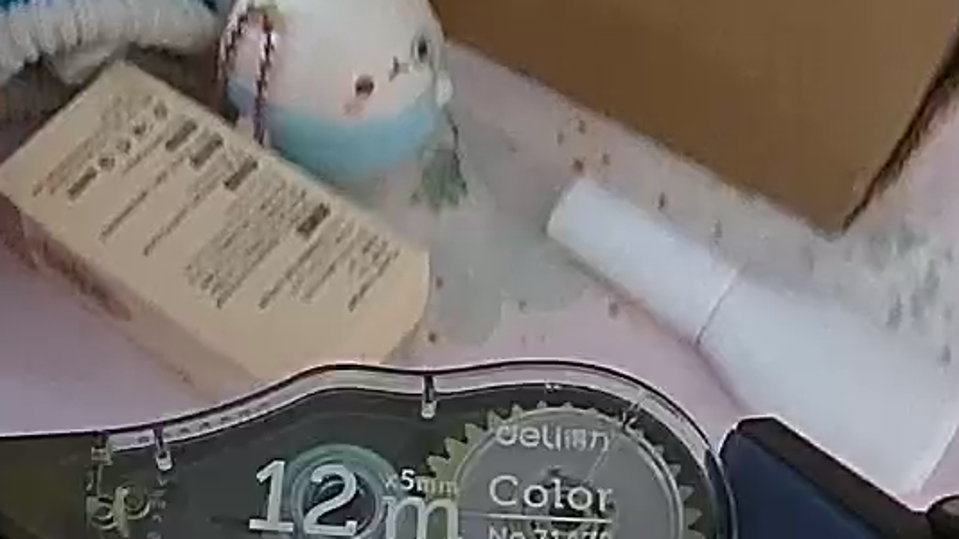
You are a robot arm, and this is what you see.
The white tube at (755,324) doesn't move. Which way, right or left, does the beige printed carton at (216,234) need to travel in the image to reach it?
right
Vertical direction only, in the image: which way is the white tube at (755,324) from the beige printed carton at (216,234), up or down?
down
With fingers that open to 0.93 centimeters, is the white tube at (755,324) too wide for the gripper to close around it?
Yes
